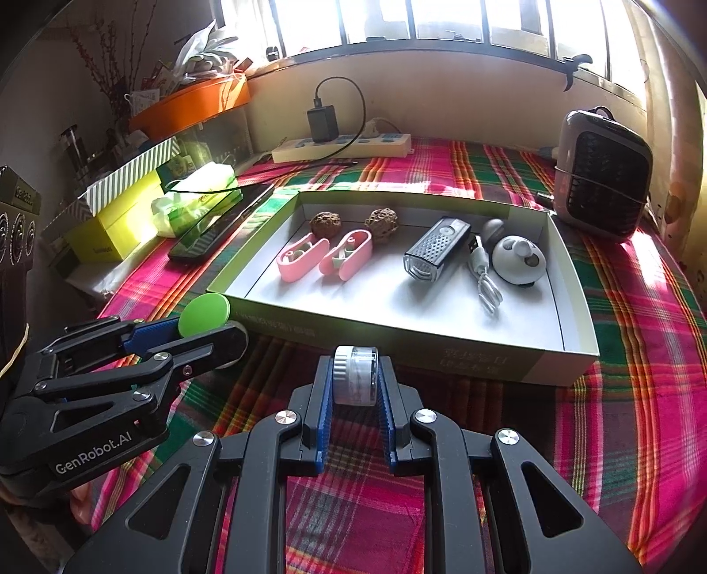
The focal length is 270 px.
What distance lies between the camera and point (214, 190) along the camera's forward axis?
332mm

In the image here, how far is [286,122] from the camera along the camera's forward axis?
51.1cm

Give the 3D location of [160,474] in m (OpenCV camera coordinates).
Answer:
(-0.050, 0.047, 0.046)

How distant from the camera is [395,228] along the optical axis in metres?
0.218

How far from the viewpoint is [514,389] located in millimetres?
129

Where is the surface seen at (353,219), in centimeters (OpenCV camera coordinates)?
(0.2, -7.5, 25.8)

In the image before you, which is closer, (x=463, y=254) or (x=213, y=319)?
(x=213, y=319)

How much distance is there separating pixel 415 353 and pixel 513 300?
0.303ft

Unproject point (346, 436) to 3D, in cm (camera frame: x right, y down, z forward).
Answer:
(-0.3, 7.3, 12.8)

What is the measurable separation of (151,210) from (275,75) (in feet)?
1.321

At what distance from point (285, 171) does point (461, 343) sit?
16.39 inches

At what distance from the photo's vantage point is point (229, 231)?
0.285 m

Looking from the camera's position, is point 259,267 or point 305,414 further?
point 259,267

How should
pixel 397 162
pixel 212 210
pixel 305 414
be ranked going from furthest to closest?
pixel 397 162 → pixel 212 210 → pixel 305 414

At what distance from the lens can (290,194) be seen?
33.7cm

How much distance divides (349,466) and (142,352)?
0.414ft

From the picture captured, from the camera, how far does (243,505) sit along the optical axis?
44mm

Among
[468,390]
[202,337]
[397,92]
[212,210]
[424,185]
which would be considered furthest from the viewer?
[397,92]

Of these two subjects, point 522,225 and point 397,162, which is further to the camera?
point 397,162

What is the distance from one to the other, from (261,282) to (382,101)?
45.4 cm

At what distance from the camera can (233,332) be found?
12.5cm

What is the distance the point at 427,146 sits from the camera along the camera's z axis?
0.427 meters
